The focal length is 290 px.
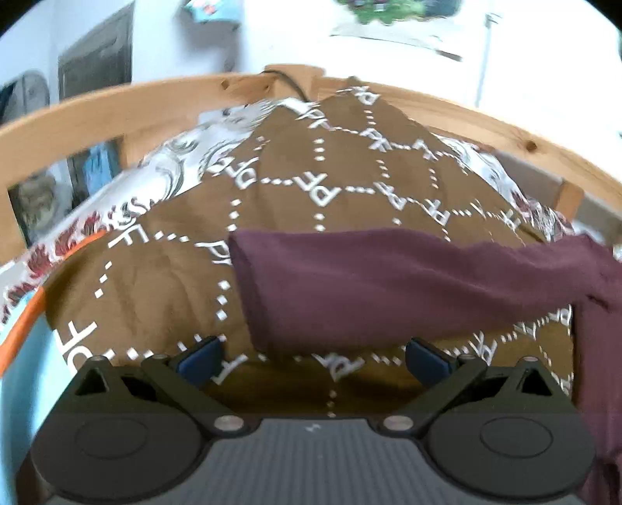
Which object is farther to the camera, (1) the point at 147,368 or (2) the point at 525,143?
(2) the point at 525,143

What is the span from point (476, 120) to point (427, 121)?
0.08 m

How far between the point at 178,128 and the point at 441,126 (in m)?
0.40

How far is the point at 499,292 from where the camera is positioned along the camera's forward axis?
0.776 feet

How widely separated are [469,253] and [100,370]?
0.29 metres

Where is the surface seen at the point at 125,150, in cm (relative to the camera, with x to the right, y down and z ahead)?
(-21.1, -13.3, 25.4)

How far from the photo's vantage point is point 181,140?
279mm

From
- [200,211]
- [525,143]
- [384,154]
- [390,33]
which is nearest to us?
[200,211]

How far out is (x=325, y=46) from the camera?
447mm

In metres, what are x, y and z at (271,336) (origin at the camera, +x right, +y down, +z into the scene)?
(-0.022, 0.036, 0.146)

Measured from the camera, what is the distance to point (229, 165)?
231mm

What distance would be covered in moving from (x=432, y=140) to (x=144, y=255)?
362 millimetres

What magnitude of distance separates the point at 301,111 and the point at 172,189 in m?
0.16

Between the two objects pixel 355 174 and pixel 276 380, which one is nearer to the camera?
pixel 276 380

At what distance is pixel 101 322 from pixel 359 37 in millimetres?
586

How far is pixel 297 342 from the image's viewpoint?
0.15 meters

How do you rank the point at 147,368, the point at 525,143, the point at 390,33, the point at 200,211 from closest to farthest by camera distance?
the point at 147,368 → the point at 200,211 → the point at 525,143 → the point at 390,33

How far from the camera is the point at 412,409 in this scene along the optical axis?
0.06 m

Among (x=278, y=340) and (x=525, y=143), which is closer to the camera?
(x=278, y=340)

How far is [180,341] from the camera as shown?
0.432ft

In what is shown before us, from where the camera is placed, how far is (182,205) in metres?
0.19

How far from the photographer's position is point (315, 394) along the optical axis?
143mm

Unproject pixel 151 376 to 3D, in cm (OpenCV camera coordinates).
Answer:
(-5.0, 3.3, 7.5)
